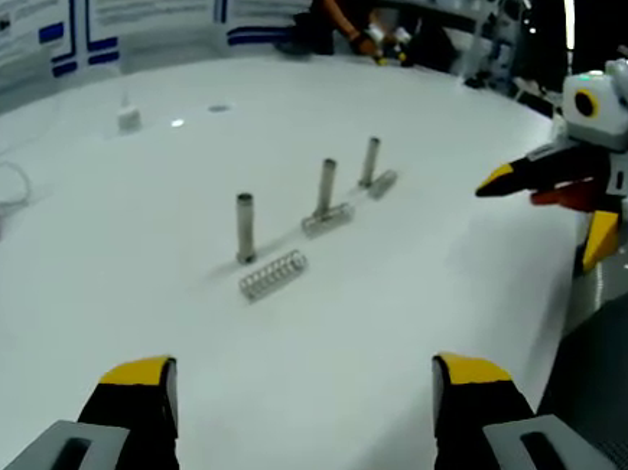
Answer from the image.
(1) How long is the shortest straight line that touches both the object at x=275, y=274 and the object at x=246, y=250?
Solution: around 1 cm
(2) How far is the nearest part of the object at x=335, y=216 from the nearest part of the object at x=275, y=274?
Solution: around 3 cm
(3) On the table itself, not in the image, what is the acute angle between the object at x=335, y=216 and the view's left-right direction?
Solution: around 42°
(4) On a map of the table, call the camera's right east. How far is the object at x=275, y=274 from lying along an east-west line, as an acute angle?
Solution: around 45°
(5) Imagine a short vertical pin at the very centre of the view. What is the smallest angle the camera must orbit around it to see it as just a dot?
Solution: around 50°
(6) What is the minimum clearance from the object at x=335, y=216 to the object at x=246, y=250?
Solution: around 5 cm
